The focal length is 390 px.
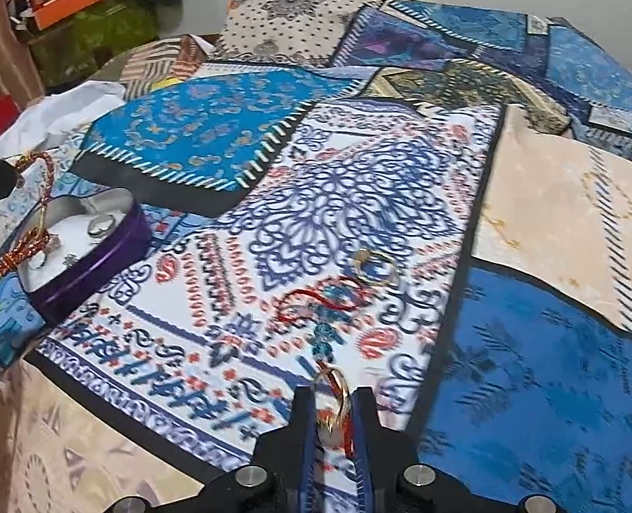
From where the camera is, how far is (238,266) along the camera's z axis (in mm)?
180

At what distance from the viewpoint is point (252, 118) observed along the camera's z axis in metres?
0.34

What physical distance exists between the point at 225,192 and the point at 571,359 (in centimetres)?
24.6

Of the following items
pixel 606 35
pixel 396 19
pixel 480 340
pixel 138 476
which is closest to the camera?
pixel 138 476

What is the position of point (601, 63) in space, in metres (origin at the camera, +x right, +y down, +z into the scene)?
(0.496, -0.365, 0.495)

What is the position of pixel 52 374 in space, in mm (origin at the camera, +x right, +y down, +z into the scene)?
(-116, 48, 137)

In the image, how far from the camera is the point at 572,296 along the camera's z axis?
0.540 ft

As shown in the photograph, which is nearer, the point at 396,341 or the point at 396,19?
the point at 396,341

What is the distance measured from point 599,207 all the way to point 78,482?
0.35 metres

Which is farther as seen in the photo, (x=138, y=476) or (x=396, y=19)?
(x=396, y=19)

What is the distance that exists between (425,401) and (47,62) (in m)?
1.95

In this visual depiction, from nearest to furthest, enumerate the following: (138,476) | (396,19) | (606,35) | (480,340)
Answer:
1. (138,476)
2. (480,340)
3. (396,19)
4. (606,35)

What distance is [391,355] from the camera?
144 mm

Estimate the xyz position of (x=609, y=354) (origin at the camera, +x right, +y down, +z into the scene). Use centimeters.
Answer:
(13.9, 4.2, 14.3)

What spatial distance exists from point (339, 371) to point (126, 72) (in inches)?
46.23

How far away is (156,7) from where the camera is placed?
144.7cm

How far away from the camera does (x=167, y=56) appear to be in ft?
3.15

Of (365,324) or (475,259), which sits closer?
(365,324)

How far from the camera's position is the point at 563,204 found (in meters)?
0.23

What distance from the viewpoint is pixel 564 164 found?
0.27 m

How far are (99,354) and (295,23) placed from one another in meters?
0.59

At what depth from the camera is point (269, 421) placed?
12.2 cm

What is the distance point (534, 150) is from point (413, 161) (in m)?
0.12
